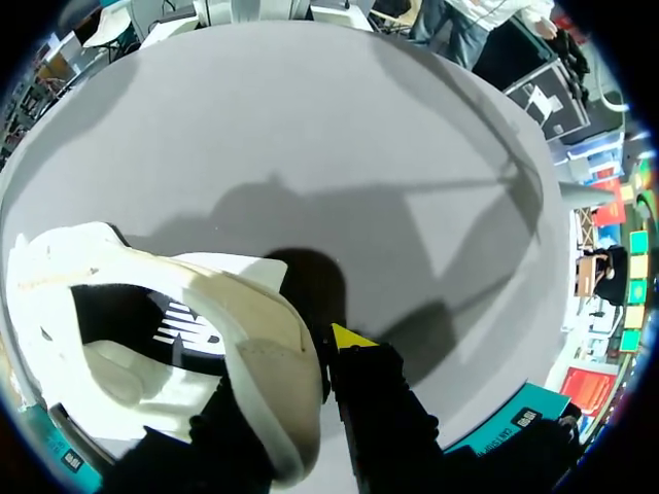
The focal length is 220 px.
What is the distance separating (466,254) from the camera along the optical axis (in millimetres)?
185

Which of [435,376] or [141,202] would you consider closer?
[141,202]

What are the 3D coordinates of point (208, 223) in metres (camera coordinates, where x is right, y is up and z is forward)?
(-0.080, 0.016, 0.138)

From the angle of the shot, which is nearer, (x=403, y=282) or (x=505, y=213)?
(x=403, y=282)

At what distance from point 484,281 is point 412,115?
0.194m

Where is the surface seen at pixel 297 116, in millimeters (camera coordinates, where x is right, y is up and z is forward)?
(-21, 106, 155)

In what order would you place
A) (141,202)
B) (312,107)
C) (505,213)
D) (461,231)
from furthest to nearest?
(505,213), (461,231), (312,107), (141,202)

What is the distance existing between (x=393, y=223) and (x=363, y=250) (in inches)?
1.35

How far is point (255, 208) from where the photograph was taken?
145 mm

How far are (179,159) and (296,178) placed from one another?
9.6cm

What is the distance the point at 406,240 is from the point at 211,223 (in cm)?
14.9

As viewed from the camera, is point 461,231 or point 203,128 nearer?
point 203,128

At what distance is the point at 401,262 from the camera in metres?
0.167

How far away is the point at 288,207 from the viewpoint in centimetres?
15.0

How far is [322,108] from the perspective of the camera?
16.0cm

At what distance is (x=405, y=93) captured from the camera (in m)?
0.182

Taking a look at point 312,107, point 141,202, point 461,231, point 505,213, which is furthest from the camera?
point 505,213

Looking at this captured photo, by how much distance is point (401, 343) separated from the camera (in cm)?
16.4

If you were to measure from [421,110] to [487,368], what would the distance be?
33.0 cm

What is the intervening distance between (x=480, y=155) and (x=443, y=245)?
0.475 ft

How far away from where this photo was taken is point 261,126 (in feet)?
0.488

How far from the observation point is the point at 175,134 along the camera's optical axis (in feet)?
0.435

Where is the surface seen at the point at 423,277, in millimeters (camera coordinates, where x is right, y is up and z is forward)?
(87, -27, 171)
